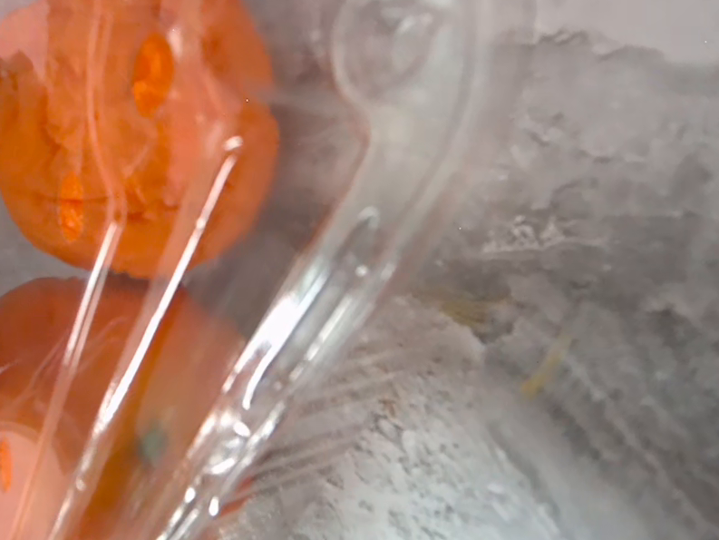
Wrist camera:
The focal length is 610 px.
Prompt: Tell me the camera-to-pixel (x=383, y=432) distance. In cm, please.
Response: 13.5 centimetres

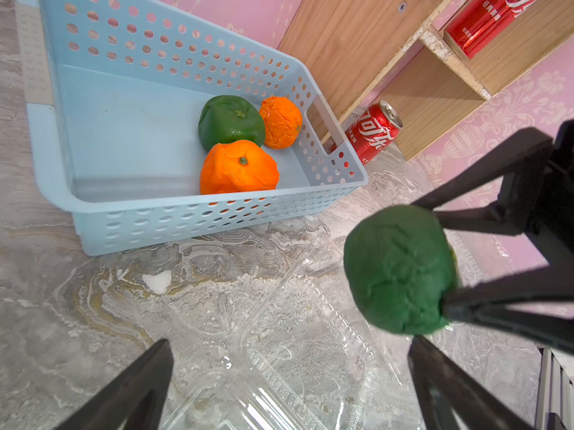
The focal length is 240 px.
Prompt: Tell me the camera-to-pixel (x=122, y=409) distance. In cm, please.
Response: 6.9 centimetres

